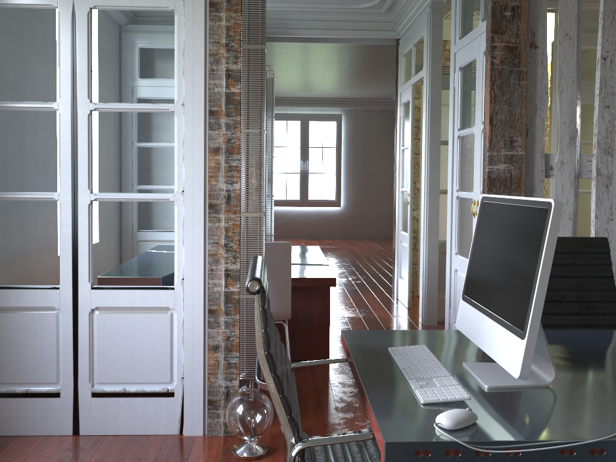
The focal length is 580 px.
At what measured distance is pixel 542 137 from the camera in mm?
2777

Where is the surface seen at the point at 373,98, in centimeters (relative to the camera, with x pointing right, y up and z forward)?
(137, 281, 1218)

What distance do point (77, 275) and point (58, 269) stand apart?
10 centimetres

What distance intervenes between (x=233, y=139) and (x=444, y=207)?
287 centimetres

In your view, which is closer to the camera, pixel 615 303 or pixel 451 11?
pixel 615 303

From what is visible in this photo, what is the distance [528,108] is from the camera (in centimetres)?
276

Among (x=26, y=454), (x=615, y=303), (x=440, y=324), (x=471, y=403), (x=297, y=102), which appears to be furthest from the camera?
(x=297, y=102)

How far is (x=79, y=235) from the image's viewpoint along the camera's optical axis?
2.79 m

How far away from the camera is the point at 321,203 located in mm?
12388

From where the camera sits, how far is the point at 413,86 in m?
5.63

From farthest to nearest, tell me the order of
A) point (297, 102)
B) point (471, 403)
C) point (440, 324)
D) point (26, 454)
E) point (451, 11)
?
point (297, 102)
point (440, 324)
point (451, 11)
point (26, 454)
point (471, 403)

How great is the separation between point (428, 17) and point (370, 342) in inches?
151

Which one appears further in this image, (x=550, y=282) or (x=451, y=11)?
(x=451, y=11)

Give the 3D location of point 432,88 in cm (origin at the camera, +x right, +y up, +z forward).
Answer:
(107, 122, 495)

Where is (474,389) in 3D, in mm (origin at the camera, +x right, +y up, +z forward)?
(419, -397, 1485)

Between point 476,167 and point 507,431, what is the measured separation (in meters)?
2.69

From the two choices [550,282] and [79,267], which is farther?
[79,267]

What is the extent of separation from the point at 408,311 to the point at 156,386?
10.7ft

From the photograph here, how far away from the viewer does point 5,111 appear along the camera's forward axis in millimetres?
2742

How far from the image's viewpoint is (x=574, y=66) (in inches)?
109

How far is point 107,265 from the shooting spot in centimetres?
283

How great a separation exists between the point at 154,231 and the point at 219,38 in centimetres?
97

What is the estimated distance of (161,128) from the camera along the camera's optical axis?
2781 mm
